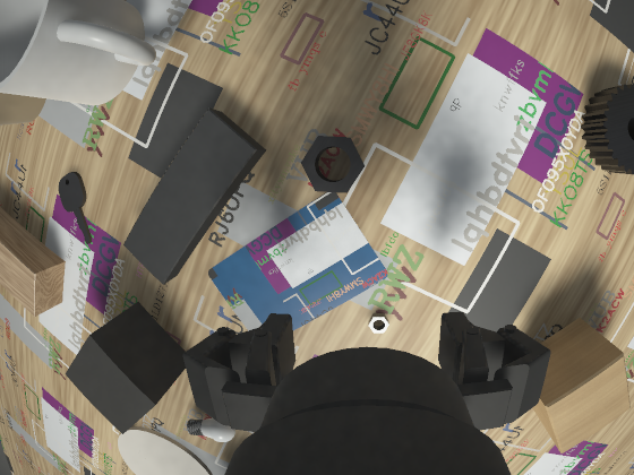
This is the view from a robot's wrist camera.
fingertips → the bulb	13.7 cm
remaining TCP advance to the card	4.2 cm
Up/down to aim the jaws at the card (camera frame)	up
the cube at column 127, row 366 or the gear closer to end-of-arm tool	the cube
in-plane offset from the gripper axis to the block at column 191, row 193	left 8.5 cm / up 5.9 cm
